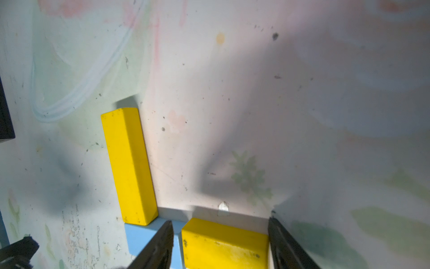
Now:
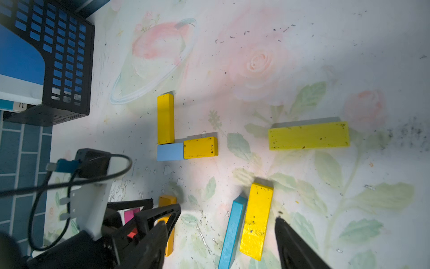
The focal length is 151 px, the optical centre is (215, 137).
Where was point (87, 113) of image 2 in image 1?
[12, 136]
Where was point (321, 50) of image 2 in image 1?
out of view
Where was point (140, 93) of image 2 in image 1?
[74, 99]
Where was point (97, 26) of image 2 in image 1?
out of view
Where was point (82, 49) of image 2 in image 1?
out of view
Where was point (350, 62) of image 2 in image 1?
out of view
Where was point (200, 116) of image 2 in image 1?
[209, 163]
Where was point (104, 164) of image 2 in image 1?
moved
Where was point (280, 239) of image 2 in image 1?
on the gripper
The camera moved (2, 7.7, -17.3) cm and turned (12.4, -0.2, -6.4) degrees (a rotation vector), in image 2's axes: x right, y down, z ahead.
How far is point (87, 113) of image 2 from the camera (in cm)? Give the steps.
Match in image 1: (12, 136)
Lens distortion: small
Corrected for the turn = (12, 136) rotated by (-12.4, 0.2, 6.4) degrees = (12, 146)
Shift in x = 12 − 87 = -75 px
Pixels from centre = 12 − 215 = -203 px
Depth = (focal length × move right − pixels from centre × move ahead) ÷ shift = (151 × 2 − (-203) × (-17.3)) ÷ (-75) = (302 − 3511.9) ÷ (-75) = -3209.9 ÷ (-75) = 42.8 cm
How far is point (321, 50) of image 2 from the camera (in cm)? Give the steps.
Match in image 1: out of view, so can't triangulate
Depth ≈ 20.8 cm
